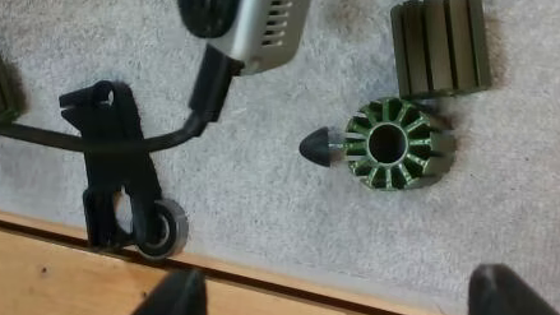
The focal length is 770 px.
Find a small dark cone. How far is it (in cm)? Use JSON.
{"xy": [314, 147], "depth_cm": 37.1}
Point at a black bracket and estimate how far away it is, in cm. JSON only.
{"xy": [101, 109], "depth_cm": 42.7}
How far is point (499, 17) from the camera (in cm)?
35.1
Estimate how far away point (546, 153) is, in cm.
33.8
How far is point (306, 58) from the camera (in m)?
0.390
